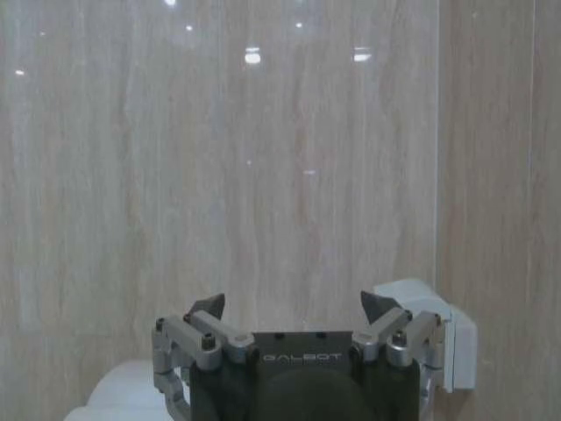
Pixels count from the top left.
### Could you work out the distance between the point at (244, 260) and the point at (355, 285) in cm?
23.8 centimeters

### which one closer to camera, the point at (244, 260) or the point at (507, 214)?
The point at (507, 214)

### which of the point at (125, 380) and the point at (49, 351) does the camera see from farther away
The point at (49, 351)

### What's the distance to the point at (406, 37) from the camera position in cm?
57.5 centimeters

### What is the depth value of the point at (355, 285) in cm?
58.7 centimeters

